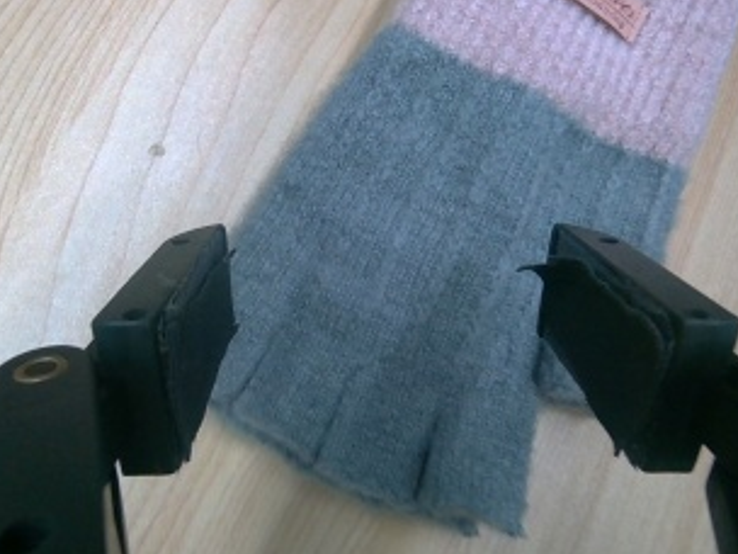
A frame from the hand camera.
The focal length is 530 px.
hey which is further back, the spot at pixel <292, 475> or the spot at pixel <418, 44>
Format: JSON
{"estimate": "spot at pixel <418, 44>"}

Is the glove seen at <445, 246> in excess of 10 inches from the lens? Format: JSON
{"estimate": false}

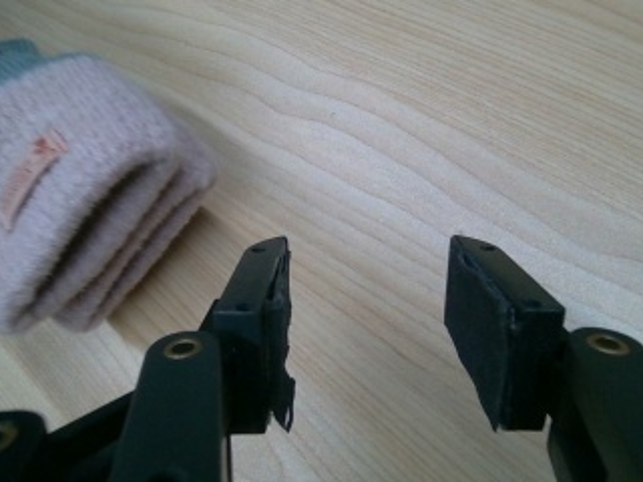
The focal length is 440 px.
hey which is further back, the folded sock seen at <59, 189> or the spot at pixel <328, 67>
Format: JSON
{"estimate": "spot at pixel <328, 67>"}

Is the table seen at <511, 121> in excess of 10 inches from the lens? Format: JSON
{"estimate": false}

